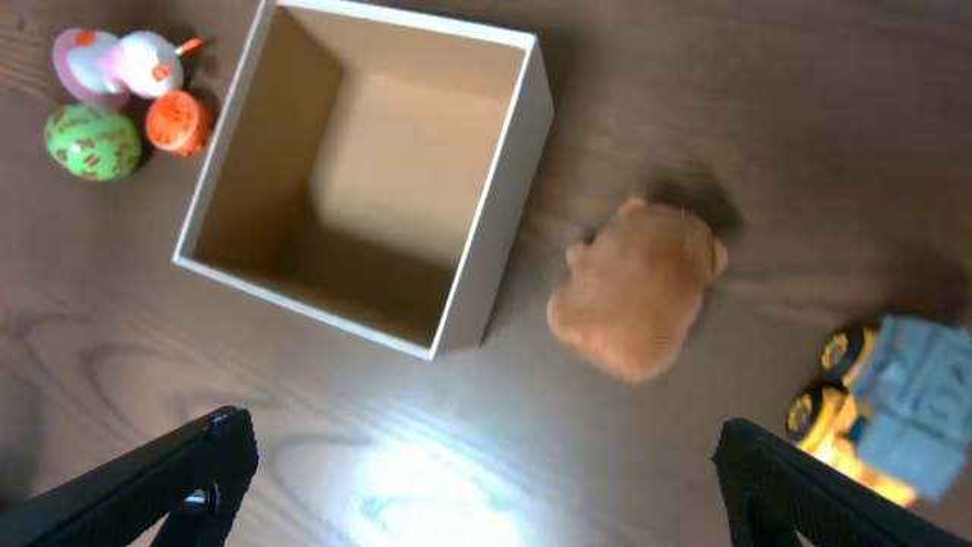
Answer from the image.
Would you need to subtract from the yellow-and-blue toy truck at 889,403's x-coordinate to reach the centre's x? yes
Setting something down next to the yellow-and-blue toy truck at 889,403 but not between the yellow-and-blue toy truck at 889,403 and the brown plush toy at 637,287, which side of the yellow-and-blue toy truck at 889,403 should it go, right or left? right
